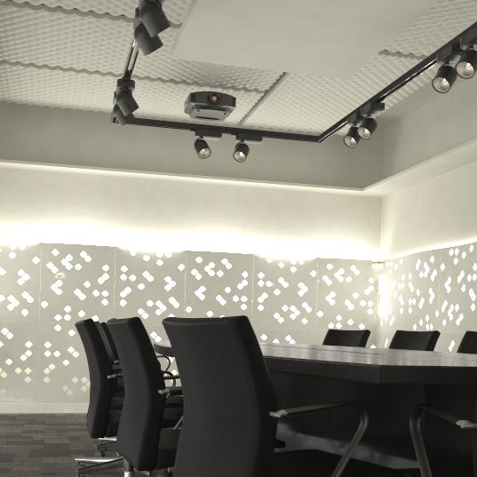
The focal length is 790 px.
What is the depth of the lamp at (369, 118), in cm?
462.5
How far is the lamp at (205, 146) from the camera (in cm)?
528.3
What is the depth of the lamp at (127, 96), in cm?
429.2
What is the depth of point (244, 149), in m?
5.311
